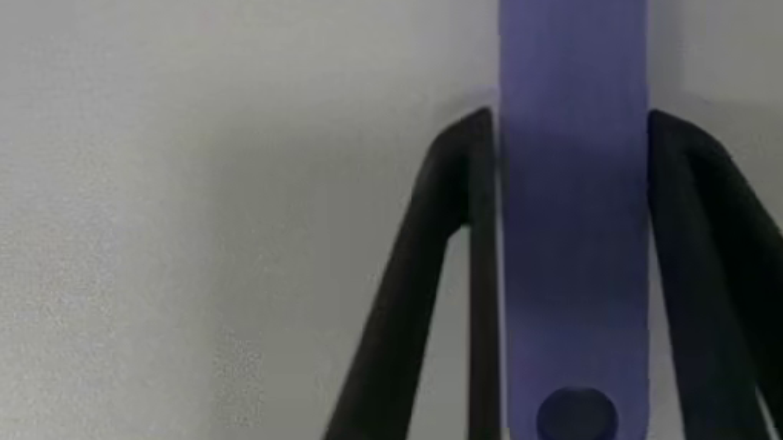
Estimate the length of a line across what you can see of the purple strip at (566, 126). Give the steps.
Real size: about 1.7 cm
Edges: (501, 127), (645, 125)
Apparent size = sqrt((645 - 501)^2 + (127 - 125)^2) = 144 px
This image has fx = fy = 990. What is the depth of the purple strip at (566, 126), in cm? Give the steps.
Depth = focal length * real size / apparent size = 990 * 1.7 / 144 = 11.7 cm
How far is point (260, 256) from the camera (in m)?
0.131
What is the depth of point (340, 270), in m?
0.131
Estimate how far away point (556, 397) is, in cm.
12.0
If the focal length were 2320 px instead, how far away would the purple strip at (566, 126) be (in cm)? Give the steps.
Depth = focal length * real size / apparent size = 2320 * 1.7 / 144 = 27.4 cm
